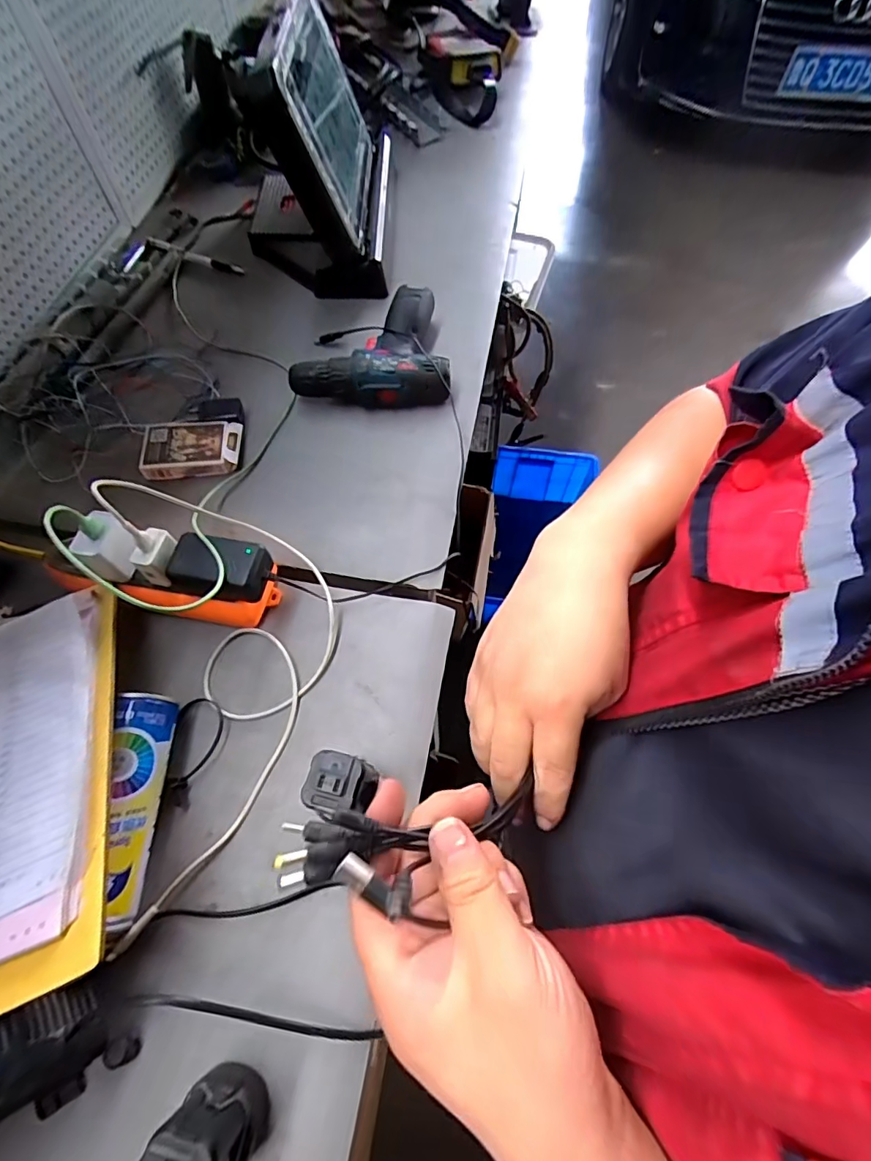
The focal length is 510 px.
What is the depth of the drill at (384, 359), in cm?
61.7
